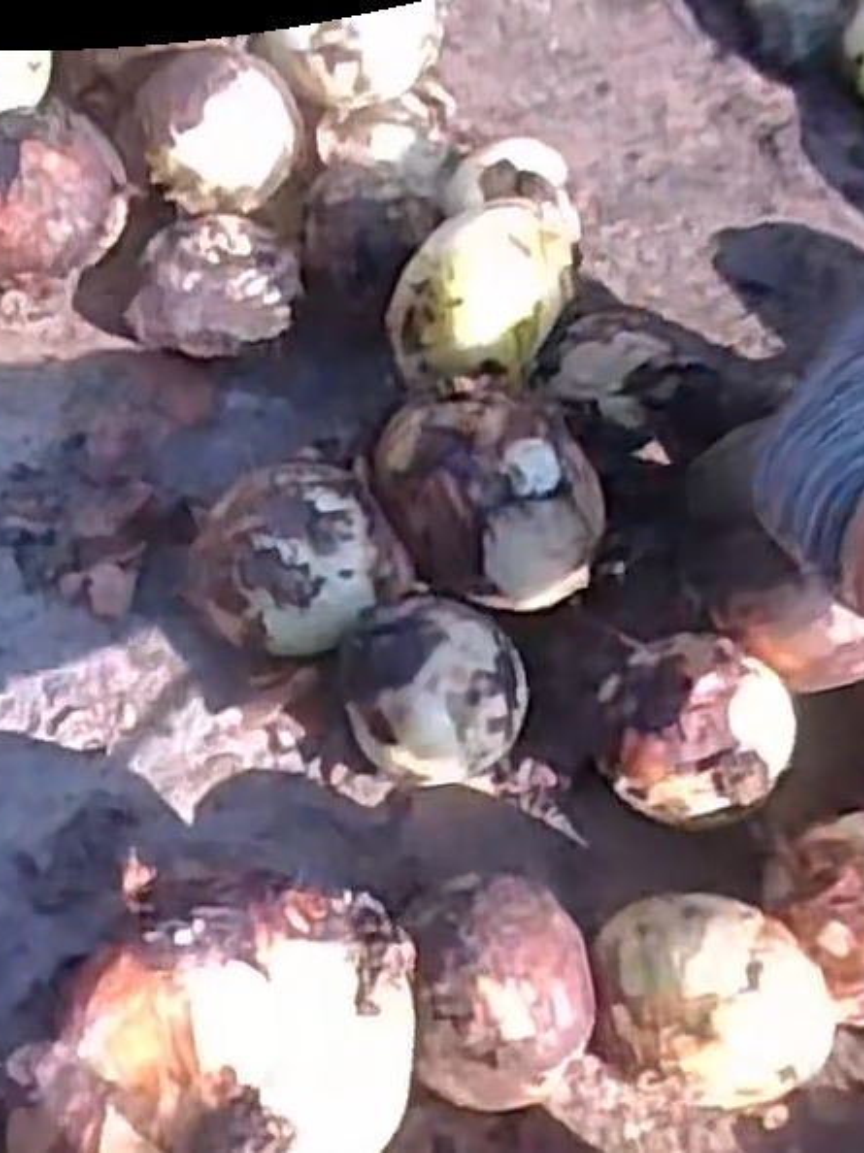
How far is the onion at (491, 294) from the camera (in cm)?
50.0
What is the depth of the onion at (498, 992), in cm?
40.9
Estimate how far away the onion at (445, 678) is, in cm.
45.3
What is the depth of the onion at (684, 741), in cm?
44.9
